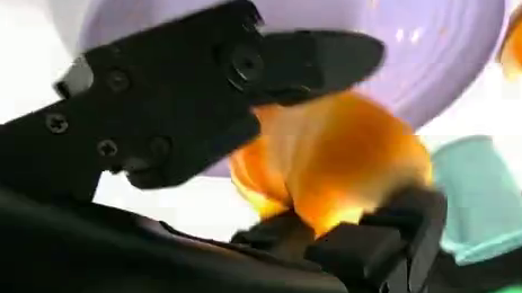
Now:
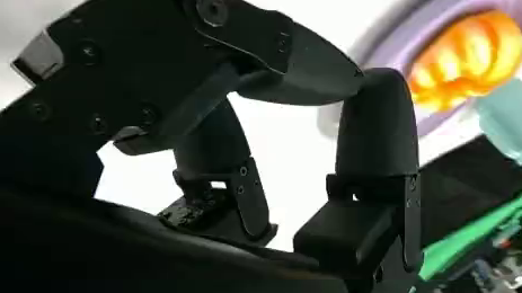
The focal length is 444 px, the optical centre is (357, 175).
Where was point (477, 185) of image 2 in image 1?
[436, 268]
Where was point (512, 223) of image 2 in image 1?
out of view
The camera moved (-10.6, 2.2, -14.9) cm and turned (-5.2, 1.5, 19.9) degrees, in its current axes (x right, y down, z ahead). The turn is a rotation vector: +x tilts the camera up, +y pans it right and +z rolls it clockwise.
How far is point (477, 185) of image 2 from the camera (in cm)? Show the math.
In image 1: (436, 268)
Lens distortion: small
Without the rotation = (436, 268) rotated by (5.2, -1.5, -19.9) degrees = (443, 197)
Parallax in x = 443 - 477 = -34 px
Pixels from centre = 443 - 357 = 86 px
Depth = (focal length · move right - pixels from centre · move ahead) / parallax = (444 · (-10.6) - 86 · (-14.9)) / (-34) = (-4706.4 - (-1281.4)) / (-34) = -3425 / (-34) = 100.7 cm
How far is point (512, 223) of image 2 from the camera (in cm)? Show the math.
In image 1: out of view, so can't triangulate
Estimated depth ≈ 140.9 cm
